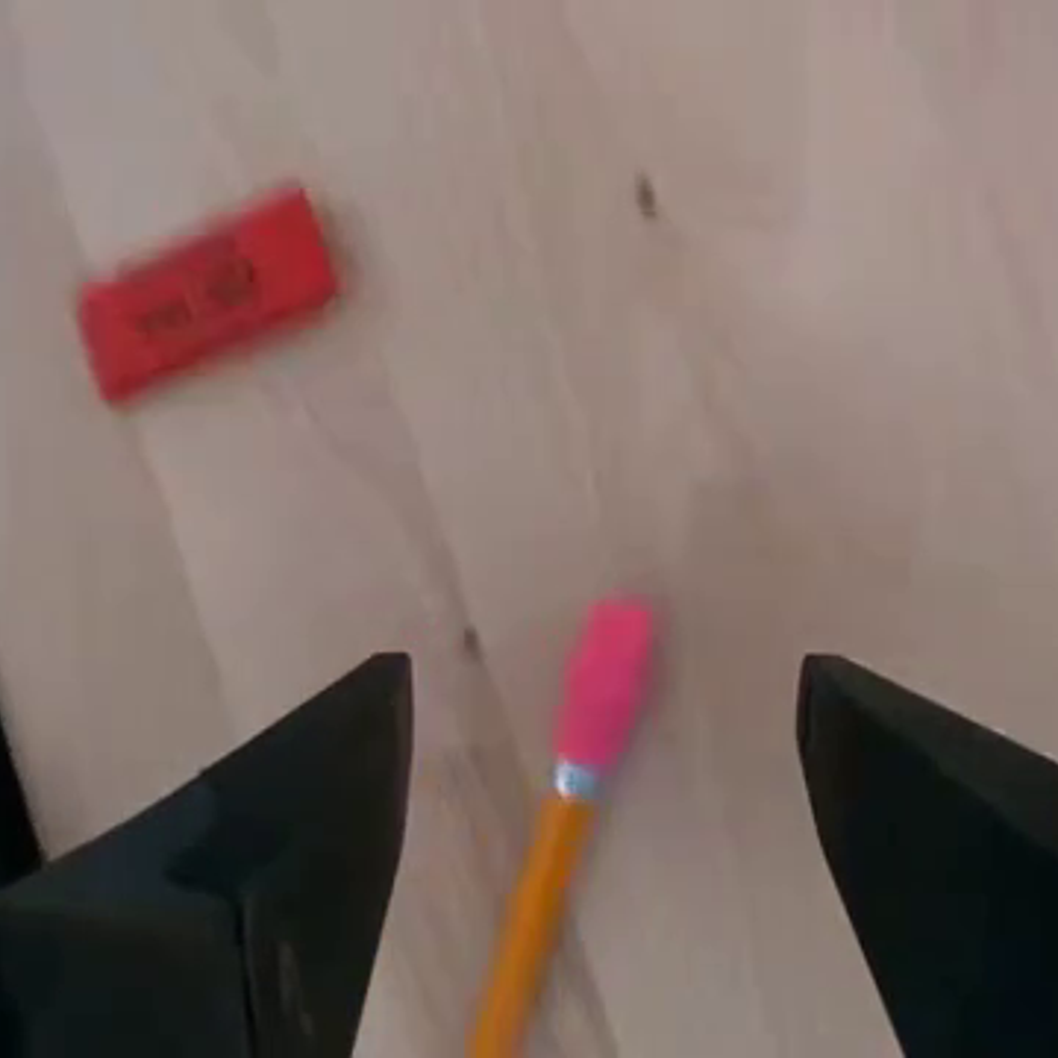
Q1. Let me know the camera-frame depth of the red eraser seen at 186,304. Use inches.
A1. approx. 6.5 in

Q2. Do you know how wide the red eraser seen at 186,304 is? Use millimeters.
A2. approx. 20 mm

